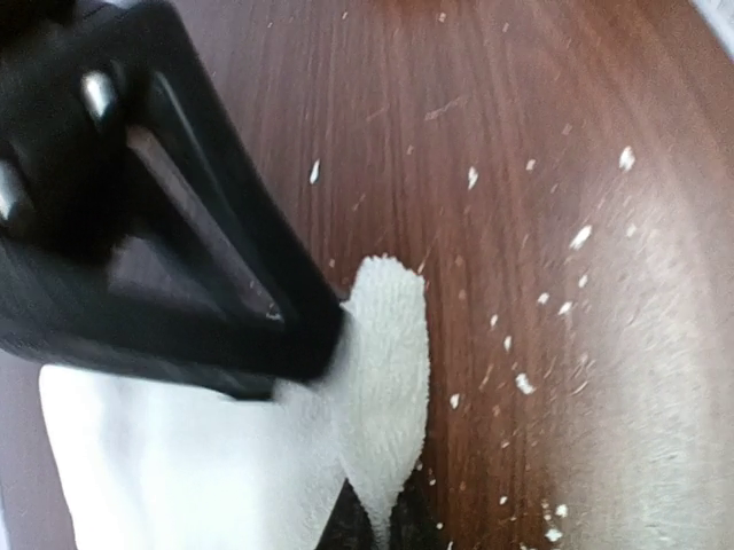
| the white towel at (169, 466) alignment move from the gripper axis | Left by 9.2 centimeters; down by 4.2 centimeters. |
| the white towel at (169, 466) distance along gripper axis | 3.0 centimeters. |
